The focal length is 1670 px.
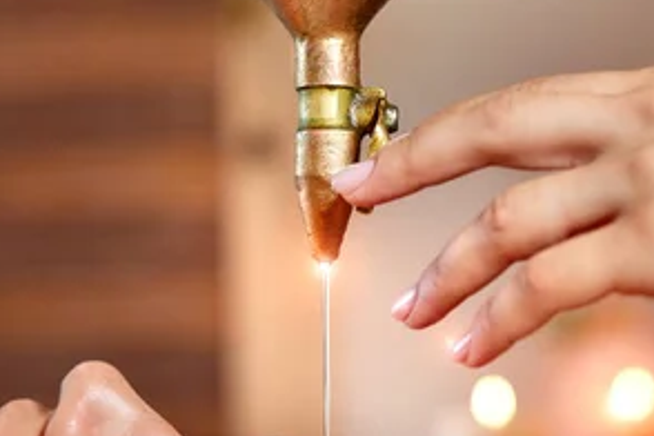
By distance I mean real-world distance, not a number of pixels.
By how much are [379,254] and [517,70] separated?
0.43 m

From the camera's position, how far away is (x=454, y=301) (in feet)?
2.75

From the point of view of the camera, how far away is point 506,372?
2916 millimetres

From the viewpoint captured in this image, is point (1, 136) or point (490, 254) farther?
point (1, 136)

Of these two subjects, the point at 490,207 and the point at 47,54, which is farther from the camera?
the point at 47,54

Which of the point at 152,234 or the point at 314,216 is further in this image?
the point at 152,234

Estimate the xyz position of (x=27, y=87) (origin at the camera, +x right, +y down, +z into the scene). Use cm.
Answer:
(-50, -21, 279)

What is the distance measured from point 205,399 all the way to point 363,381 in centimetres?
39

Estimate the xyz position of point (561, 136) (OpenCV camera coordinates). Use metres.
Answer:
(0.12, -0.04, 0.83)

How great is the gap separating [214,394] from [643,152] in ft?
6.70

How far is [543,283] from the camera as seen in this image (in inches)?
31.5

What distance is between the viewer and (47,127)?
2.79m

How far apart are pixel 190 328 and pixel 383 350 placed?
445mm

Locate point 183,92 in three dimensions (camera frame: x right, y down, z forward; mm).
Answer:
(-234, -205, 2752)

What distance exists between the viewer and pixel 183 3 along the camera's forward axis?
2.73 metres

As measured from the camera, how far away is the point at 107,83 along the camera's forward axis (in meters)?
2.76

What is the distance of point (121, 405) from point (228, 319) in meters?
1.71

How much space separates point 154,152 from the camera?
2.76 meters

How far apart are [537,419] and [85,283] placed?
0.78m

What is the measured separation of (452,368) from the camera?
3062 millimetres

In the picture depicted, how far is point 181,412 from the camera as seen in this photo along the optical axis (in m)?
2.80
